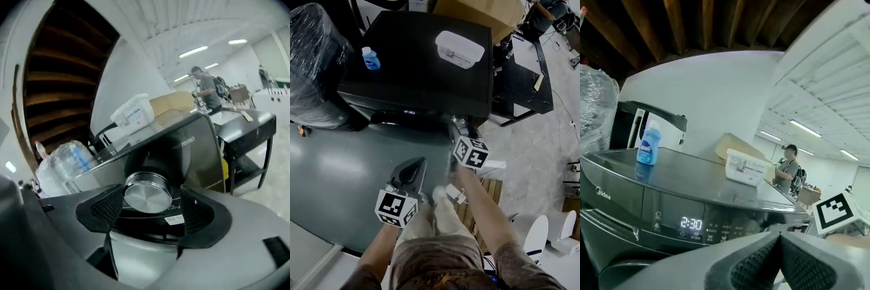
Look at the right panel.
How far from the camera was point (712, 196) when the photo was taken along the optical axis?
0.26 metres

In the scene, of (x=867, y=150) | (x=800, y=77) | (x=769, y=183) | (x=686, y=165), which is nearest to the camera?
(x=686, y=165)

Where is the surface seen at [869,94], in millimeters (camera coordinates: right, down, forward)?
(2115, -962, 1220)

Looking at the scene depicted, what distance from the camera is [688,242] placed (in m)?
0.23

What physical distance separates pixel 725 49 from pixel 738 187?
1.70 m

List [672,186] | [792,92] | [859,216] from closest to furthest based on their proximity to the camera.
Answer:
[859,216]
[672,186]
[792,92]

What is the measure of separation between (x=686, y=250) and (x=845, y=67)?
2.35 metres

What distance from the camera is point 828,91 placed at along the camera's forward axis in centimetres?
186.0

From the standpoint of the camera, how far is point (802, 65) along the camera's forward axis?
175.0 centimetres

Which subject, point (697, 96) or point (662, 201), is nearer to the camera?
point (662, 201)

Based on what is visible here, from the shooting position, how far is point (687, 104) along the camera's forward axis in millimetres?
1616

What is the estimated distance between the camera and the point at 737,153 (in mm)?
453

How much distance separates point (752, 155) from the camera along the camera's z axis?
1123mm

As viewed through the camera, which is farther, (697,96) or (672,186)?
(697,96)

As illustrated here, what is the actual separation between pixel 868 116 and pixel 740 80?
2539 millimetres

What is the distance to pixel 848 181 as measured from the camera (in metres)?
3.28

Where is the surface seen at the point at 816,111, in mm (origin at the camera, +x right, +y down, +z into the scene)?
(2094, -896, 2635)

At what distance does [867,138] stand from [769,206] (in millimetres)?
4064

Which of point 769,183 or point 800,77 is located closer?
point 769,183

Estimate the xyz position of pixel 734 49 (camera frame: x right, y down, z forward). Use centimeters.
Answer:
(3.6, -116.9, 151.3)

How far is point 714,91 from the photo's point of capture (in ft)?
5.38

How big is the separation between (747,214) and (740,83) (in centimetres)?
171.6

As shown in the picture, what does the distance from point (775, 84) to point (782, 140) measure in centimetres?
340.2
